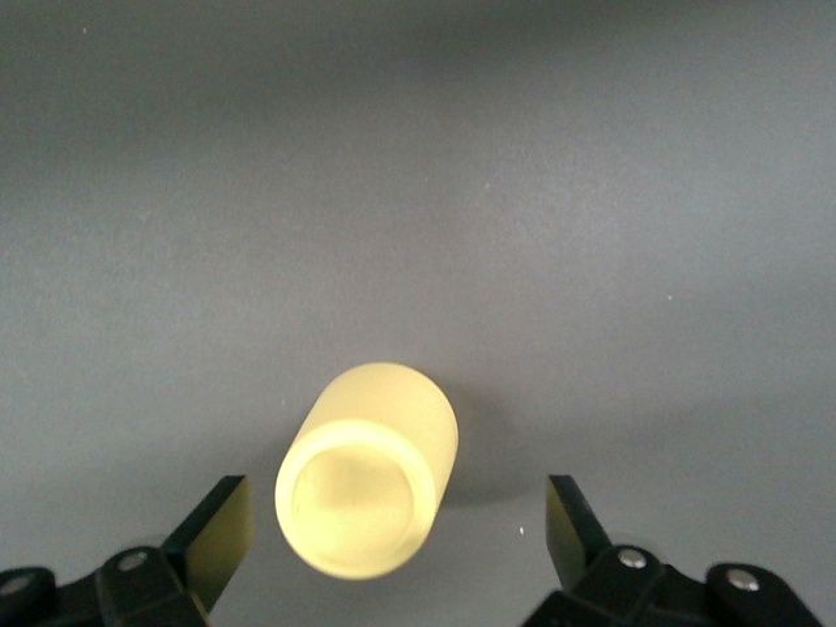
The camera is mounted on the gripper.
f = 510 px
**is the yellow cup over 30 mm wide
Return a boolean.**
true

